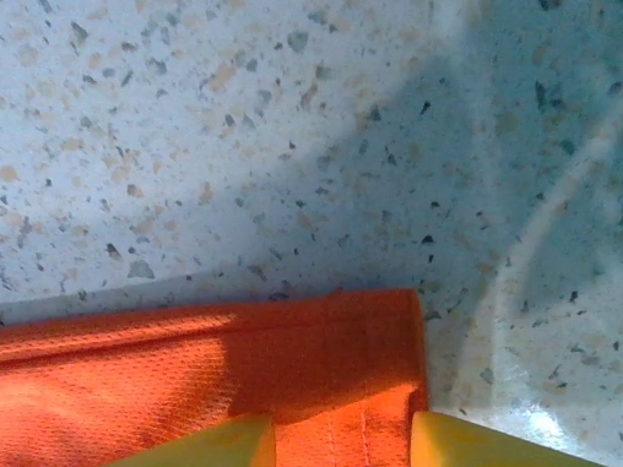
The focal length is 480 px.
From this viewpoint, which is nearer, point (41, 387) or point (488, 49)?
point (488, 49)

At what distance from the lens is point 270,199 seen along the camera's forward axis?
0.306 ft

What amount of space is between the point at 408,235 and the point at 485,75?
31 mm

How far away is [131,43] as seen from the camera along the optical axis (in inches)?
3.58

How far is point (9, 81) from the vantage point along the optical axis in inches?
3.78

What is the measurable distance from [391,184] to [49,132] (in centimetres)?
6.7

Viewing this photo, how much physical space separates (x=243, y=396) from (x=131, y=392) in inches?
0.96

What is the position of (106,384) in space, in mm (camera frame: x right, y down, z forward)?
(-44, 32, 103)

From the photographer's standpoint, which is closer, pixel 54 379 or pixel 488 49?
pixel 488 49

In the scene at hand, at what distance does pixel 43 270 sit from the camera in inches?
4.11

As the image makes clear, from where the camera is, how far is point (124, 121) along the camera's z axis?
0.094 meters

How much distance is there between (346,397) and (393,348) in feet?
0.047

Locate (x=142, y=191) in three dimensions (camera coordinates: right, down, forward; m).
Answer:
(-0.033, -0.008, 0.097)

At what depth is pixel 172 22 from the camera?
8.9 centimetres

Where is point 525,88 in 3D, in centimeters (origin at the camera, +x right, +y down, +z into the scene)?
(3.7, -2.5, 8.2)

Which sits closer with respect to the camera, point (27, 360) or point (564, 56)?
point (564, 56)

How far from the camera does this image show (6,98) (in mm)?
97

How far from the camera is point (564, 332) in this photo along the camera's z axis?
0.295 feet

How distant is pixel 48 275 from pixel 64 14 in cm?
5.2

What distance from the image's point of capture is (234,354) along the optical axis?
9.7 centimetres

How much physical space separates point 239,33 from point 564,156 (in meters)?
0.062
